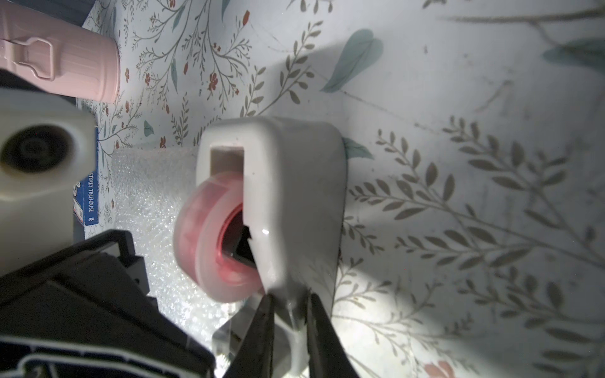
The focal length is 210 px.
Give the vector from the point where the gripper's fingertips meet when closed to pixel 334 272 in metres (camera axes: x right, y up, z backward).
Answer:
(0.021, 0.009, -0.016)

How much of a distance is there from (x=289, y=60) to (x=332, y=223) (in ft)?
0.30

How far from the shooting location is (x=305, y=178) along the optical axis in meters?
0.09

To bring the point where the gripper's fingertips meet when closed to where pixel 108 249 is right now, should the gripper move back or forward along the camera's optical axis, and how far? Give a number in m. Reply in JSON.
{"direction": "forward", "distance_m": 0.034}

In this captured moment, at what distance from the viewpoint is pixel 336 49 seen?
106 mm

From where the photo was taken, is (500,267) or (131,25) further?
(131,25)

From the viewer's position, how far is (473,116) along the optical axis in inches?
3.01

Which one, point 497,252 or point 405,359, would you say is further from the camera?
point 405,359

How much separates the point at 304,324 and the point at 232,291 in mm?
36

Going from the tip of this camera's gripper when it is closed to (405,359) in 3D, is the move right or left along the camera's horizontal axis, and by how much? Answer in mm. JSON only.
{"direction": "right", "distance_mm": 50}

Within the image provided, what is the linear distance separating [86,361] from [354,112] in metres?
0.14

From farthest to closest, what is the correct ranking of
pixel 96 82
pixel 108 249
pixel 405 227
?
pixel 96 82 → pixel 108 249 → pixel 405 227

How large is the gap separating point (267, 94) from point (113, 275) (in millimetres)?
125

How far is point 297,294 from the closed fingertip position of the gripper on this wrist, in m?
0.01

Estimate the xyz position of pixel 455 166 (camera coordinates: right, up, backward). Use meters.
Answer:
(0.061, 0.007, -0.080)

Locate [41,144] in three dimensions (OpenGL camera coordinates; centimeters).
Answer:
(-8.6, 1.3, -7.2)

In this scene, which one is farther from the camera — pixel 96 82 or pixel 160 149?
pixel 96 82

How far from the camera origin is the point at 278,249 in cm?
7.9

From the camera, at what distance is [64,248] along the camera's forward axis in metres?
0.11

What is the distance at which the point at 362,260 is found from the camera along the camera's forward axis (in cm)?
10.4

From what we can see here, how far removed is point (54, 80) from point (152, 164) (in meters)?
0.17

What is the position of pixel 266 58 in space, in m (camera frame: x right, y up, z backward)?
(-0.017, 0.076, -0.135)

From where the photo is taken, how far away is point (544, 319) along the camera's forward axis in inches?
2.70

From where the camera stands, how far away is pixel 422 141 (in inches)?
3.40

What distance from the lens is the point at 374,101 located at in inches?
3.81

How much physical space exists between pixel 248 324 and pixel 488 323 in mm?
87

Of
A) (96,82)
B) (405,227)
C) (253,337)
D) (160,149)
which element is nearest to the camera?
(253,337)
